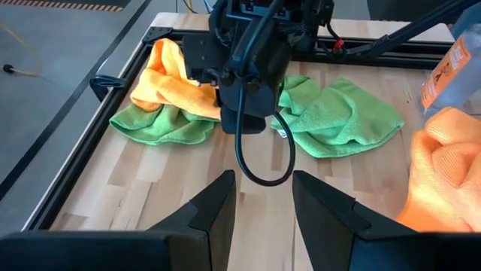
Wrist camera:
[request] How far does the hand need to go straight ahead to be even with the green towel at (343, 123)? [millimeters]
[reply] 292 mm
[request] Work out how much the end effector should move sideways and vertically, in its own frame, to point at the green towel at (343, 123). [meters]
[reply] 0.16 m right and 0.06 m down
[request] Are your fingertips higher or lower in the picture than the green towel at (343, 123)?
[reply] lower
